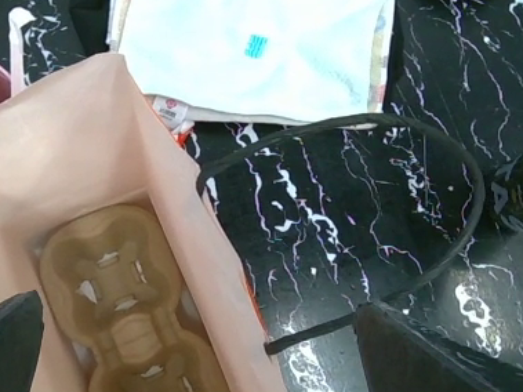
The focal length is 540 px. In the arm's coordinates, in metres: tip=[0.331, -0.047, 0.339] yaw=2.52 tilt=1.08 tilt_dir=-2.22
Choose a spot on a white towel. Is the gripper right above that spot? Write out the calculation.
White towel: at (260, 0)
Spot straight below the gripper: (187, 341)
Offset right in the picture ≈ 0.060 m
Offset up in the picture ≈ 0.304 m
Picture right, in the arm's axes = (cos(yaw), sin(yaw)) = (cos(2.52), sin(2.52)) = (-0.813, 0.582)
Picture up, in the arm's axes = (-sin(yaw), cos(yaw)) = (-0.582, -0.813)
Move = offset right · picture right + offset up · picture up = 0.060 · (-0.813, 0.582) + 0.304 · (-0.582, -0.813) = (-0.226, -0.212) m
Target = tip + move = (0.331, -0.047) + (-0.226, -0.212) = (0.105, -0.259) m
Distance to move = √((-0.226)² + (-0.212)²) = 0.310 m
Lined up (within 0.02 m)? 0.310 ≥ 0.02, so no
